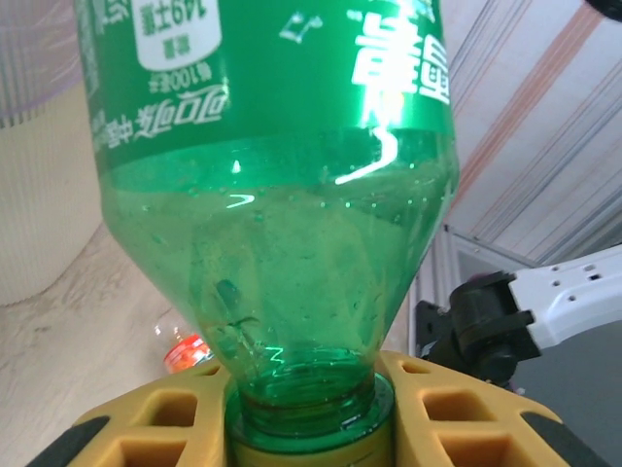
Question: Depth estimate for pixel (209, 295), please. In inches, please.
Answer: 2.5 in

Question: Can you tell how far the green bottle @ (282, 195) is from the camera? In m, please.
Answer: 0.056 m

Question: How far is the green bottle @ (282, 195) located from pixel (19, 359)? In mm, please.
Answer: 384 mm

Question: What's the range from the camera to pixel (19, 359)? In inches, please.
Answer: 12.8 in

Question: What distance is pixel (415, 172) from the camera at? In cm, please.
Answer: 6.2 cm

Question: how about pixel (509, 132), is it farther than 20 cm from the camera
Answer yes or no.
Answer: yes

